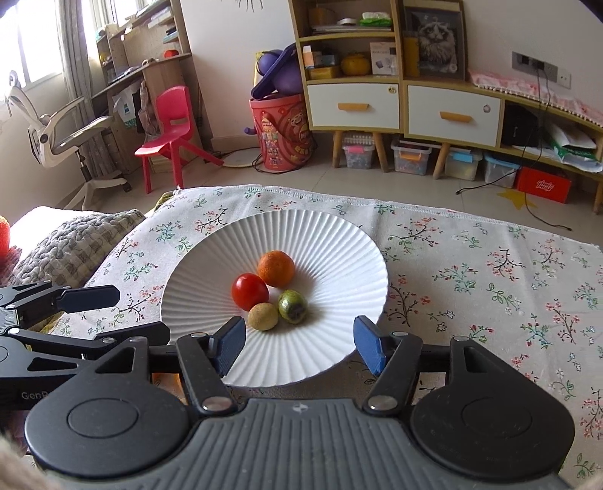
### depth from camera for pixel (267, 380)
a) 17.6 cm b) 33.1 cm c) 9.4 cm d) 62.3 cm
a

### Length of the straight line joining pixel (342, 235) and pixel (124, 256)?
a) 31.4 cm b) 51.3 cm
a

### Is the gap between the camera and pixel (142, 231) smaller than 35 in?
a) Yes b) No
a

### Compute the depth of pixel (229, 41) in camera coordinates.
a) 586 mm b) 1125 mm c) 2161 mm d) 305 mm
b

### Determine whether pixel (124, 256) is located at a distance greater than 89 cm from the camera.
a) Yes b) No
b

